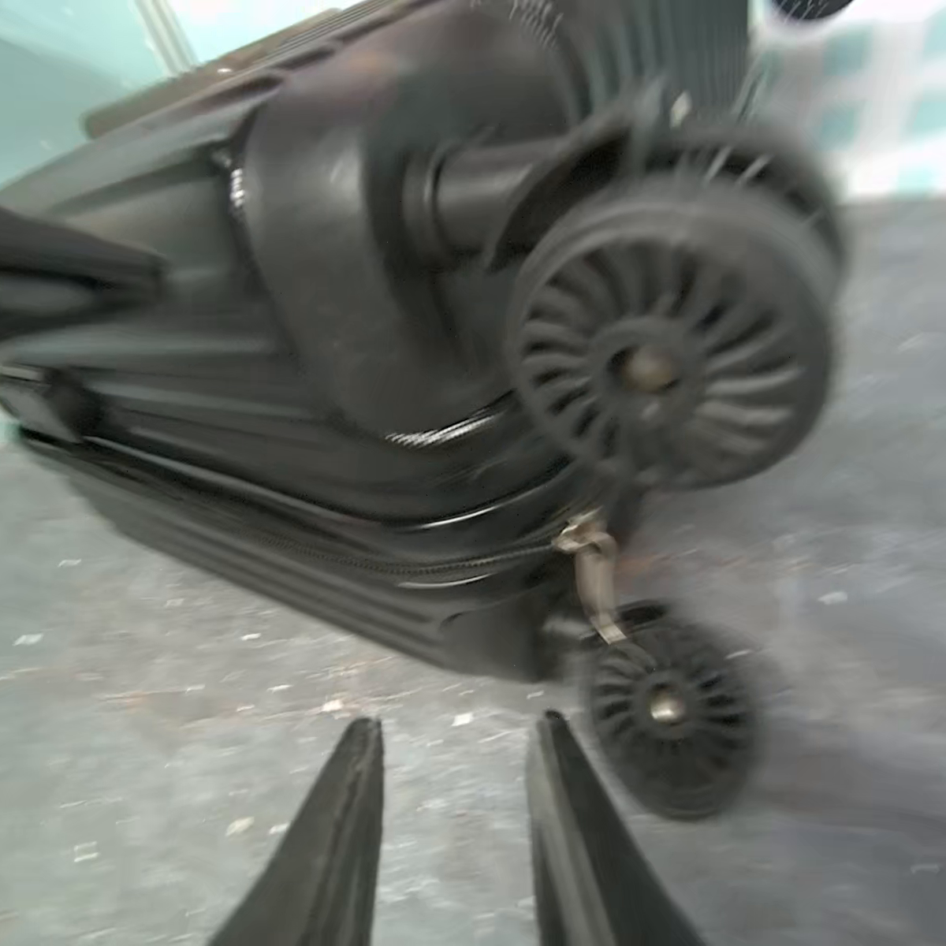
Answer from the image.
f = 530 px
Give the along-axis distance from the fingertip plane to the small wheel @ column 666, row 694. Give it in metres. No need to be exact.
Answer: Approx. 0.07 metres.
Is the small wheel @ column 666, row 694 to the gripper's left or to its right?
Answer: Right.
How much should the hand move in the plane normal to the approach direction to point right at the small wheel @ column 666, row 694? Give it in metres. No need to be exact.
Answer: 0.07 metres to the right, 0.06 metres down.
